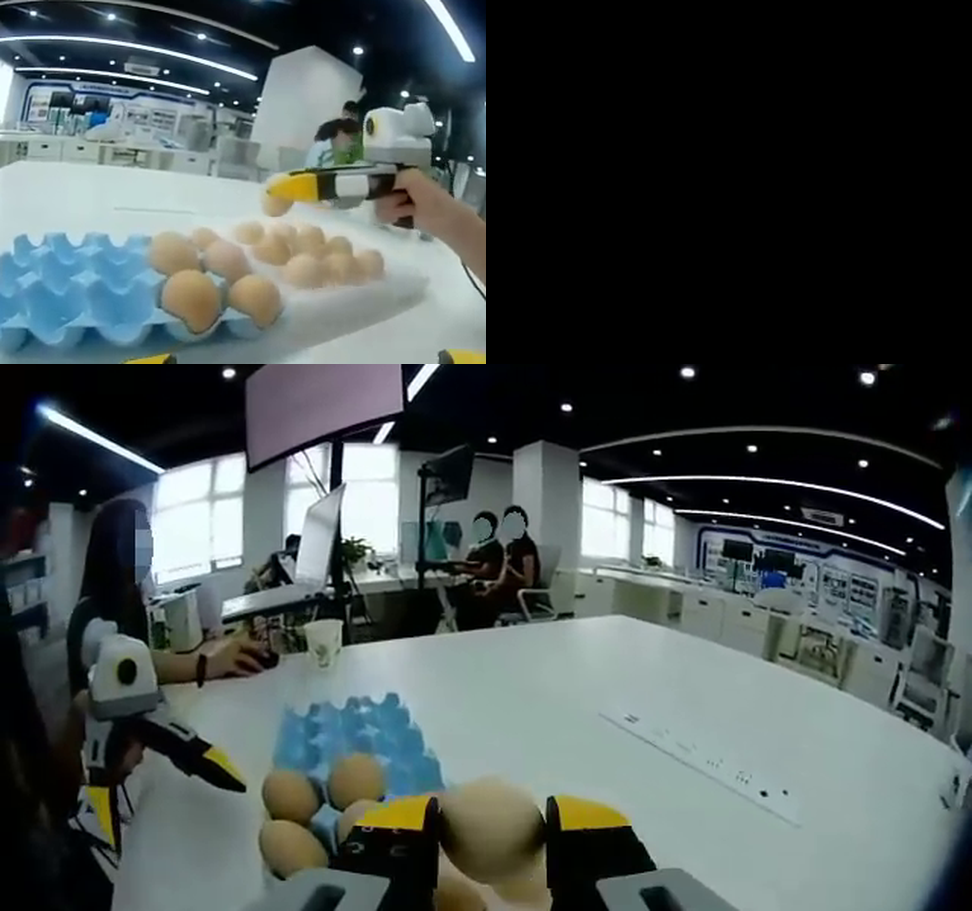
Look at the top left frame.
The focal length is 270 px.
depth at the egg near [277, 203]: 10.9 inches
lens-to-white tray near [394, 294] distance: 9.6 inches
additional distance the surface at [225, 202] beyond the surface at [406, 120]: 17.4 inches
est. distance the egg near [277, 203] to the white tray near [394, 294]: 6.6 inches
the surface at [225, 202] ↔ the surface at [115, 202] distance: 11.5 inches
